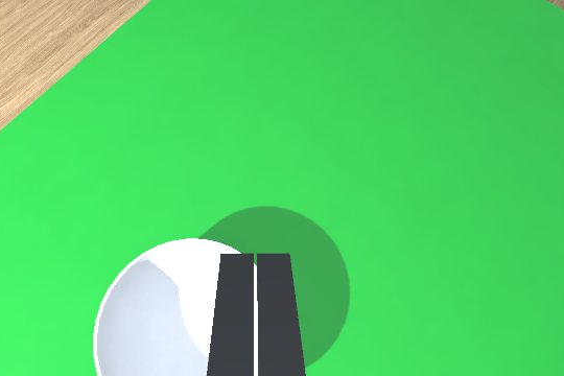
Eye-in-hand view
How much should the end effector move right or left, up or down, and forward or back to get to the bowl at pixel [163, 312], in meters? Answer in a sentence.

I can touch the bowl with my fingertips by moving 0.091 m left, 0.212 m down and 0.183 m forward.

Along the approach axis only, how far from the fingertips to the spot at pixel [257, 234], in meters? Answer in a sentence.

Along the gripper's pointing direction, the spot at pixel [257, 234] lies ahead of the fingertips by 0.251 m.

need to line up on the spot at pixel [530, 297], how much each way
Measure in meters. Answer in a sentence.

In its own frame, the gripper should go toward the spot at pixel [530, 297] by 0.295 m right and 0.221 m down.

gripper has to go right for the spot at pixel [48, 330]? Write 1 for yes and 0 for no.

0

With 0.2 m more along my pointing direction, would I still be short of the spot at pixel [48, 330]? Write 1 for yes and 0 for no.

0

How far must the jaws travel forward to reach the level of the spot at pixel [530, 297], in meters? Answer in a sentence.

Measured along the approach axis, the fingertips are short of the spot at pixel [530, 297] by 0.211 m.

